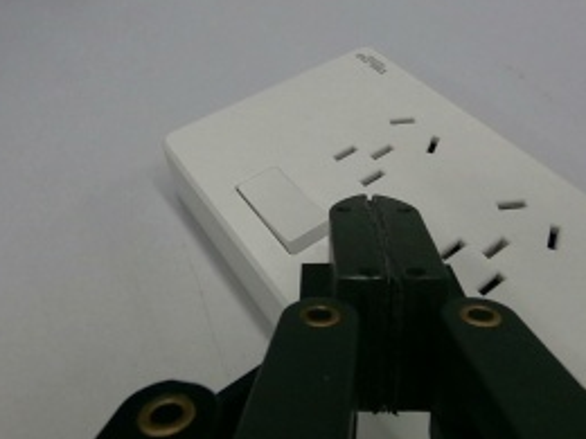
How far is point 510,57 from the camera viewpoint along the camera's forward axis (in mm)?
208

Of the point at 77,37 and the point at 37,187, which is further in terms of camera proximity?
the point at 77,37

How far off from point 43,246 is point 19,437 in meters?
0.059

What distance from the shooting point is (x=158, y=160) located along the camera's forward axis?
182mm

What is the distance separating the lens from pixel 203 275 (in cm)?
14.9

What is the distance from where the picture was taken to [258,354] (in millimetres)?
132

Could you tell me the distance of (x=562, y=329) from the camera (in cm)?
10.4

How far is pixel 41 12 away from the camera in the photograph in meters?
0.257

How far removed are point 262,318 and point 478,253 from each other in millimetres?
61

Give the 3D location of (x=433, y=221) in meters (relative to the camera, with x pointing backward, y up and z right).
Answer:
(-0.125, -0.001, 0.037)

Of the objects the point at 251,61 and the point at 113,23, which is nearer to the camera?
the point at 251,61

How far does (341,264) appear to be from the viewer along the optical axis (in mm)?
80

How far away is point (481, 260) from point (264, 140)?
0.072 m

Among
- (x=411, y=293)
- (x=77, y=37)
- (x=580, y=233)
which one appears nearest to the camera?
(x=411, y=293)

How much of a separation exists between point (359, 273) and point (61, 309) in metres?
0.104

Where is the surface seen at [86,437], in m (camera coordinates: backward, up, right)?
(-0.123, -0.053, -0.050)

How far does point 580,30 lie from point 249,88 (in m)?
0.158

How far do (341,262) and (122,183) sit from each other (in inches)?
4.67

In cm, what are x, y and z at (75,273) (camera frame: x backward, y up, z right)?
(-15.3, -1.6, -6.6)

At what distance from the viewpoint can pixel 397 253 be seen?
0.080 metres

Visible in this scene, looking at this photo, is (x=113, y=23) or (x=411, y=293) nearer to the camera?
(x=411, y=293)

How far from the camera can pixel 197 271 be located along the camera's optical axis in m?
0.151

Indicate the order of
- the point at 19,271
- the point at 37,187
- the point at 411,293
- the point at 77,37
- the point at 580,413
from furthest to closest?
1. the point at 77,37
2. the point at 37,187
3. the point at 19,271
4. the point at 411,293
5. the point at 580,413
